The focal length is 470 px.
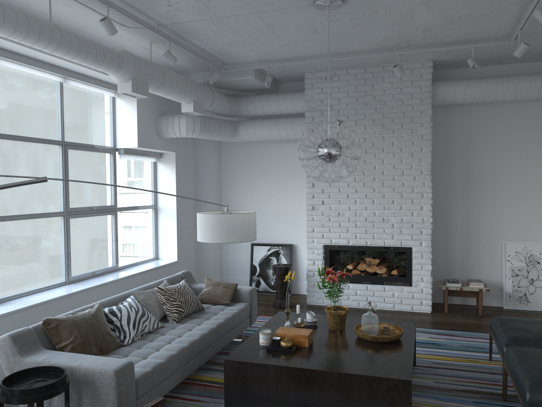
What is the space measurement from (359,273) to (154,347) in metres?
3.39

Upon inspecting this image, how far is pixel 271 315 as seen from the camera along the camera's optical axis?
6.02 m

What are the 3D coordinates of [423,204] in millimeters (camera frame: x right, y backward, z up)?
(1955, -6031, -10)

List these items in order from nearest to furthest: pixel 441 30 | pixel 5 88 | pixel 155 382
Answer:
pixel 155 382, pixel 441 30, pixel 5 88

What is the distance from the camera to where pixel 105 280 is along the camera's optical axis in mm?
5420

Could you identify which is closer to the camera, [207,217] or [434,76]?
[207,217]

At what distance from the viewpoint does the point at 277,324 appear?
424 cm

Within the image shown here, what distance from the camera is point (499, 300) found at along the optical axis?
20.7 feet

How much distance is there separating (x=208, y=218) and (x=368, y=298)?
3.71 metres

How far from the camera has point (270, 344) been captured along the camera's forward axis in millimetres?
3643

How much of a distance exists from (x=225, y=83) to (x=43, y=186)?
1832 centimetres

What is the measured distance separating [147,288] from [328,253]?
2.70 meters

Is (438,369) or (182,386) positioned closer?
(182,386)

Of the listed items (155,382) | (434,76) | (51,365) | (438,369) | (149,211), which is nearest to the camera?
(51,365)

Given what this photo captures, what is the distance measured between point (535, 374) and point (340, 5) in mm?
3147

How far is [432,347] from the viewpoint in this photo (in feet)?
15.5

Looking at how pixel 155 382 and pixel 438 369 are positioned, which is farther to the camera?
pixel 438 369

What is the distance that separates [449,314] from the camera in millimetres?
5968

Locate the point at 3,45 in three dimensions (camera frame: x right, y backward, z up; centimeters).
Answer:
(-238, -418, 141)

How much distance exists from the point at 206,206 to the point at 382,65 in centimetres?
333

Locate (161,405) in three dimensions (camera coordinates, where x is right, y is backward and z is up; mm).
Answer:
(-658, -2824, -1212)

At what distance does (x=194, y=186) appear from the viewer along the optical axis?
7.34 metres

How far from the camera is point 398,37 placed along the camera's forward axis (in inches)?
198
